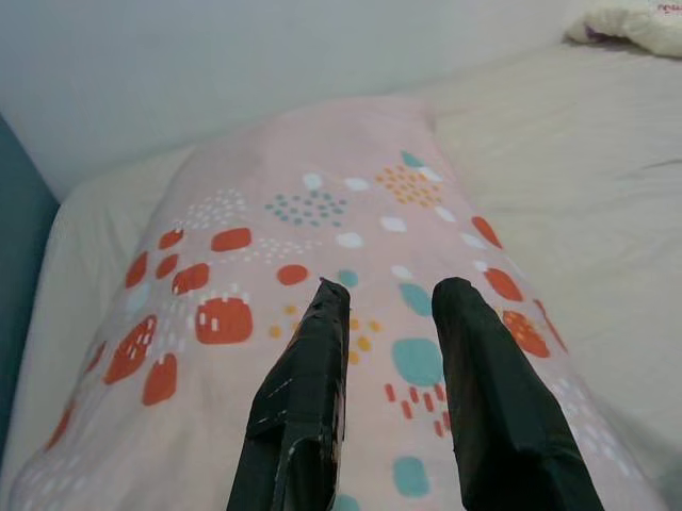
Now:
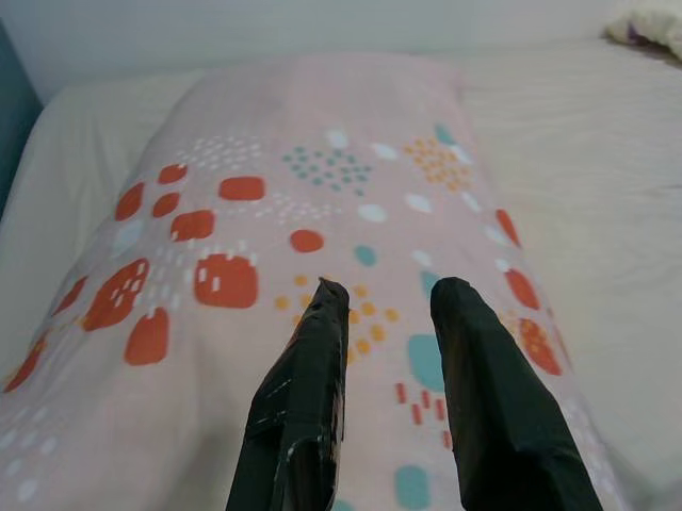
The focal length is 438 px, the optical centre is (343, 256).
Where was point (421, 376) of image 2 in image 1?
[408, 375]
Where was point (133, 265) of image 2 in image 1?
[144, 322]
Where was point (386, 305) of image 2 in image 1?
[369, 317]
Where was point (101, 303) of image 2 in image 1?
[119, 359]
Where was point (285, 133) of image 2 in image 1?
[265, 185]
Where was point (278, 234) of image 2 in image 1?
[266, 273]
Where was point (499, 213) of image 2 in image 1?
[475, 220]
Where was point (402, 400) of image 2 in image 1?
[392, 399]
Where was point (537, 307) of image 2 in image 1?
[521, 299]
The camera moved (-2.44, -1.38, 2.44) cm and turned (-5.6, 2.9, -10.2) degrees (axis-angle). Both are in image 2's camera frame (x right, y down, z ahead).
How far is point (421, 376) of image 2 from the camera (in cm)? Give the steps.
Same point in image 1: (408, 375)
Lens distortion: small
Corrected for the turn = (408, 375) rotated by (5.6, -2.9, 10.2) degrees = (367, 337)
Parallax in x = 367 - 421 = -54 px
Pixels from centre = 367 - 343 = 24 px
Depth = (focal length · move right - pixels from centre · move ahead) / parallax = (438 · (-2.44) - 24 · 2.44) / (-54) = (-1068.72 - 58.56) / (-54) = -1127.28 / (-54) = 20.9 cm
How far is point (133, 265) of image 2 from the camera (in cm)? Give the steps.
Same point in image 1: (144, 322)
Lens distortion: small
Corrected for the turn = (144, 322) rotated by (5.6, -2.9, 10.2) degrees = (113, 241)
Parallax in y = 241 - 265 = -24 px
Pixels from centre = 241 - 256 = -15 px
Depth = (focal length · move down - pixels from centre · move ahead) / parallax = (438 · (-1.38) - (-15) · 2.44) / (-24) = (-604.44 - (-36.6)) / (-24) = -567.84 / (-24) = 23.7 cm
